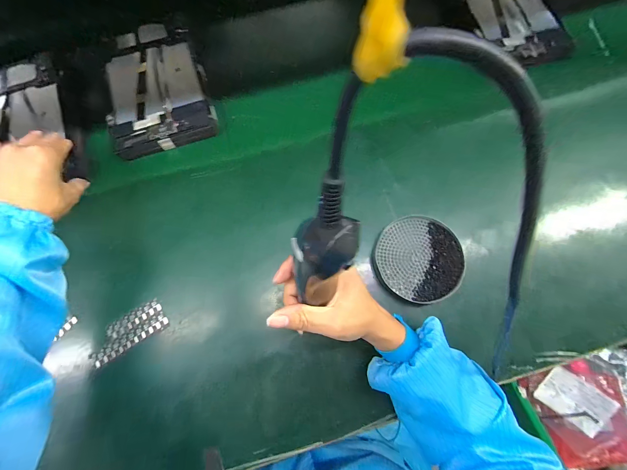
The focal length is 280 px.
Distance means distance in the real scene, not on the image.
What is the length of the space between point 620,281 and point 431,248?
25.2cm

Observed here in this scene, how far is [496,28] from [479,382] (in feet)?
1.724

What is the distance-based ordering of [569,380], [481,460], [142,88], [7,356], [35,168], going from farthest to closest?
1. [569,380]
2. [142,88]
3. [35,168]
4. [481,460]
5. [7,356]

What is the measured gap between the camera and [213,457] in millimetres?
316

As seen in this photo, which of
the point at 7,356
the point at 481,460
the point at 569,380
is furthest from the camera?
the point at 569,380

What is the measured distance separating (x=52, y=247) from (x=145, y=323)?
133 millimetres

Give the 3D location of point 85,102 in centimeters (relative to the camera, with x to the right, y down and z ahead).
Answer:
(-36.8, -21.3, 44.6)

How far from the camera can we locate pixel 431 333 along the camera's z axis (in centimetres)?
27.1

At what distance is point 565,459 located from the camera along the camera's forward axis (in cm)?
54.7

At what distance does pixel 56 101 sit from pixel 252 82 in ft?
1.088

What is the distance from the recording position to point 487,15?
454mm

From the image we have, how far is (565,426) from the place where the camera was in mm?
544

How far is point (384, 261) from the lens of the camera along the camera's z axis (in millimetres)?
369

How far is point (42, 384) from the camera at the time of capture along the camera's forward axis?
0.261 metres

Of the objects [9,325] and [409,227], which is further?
[409,227]

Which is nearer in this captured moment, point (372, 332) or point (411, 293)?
point (372, 332)

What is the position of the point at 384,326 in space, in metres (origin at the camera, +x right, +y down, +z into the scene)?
(0.069, 0.089, 0.269)

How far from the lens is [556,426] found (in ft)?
1.788

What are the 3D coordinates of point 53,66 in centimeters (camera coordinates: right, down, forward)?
(-41.0, -26.6, 43.6)

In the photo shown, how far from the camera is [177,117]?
410 millimetres

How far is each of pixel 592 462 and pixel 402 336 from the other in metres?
0.577

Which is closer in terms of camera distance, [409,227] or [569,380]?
[409,227]

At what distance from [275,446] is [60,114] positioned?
1.813 feet
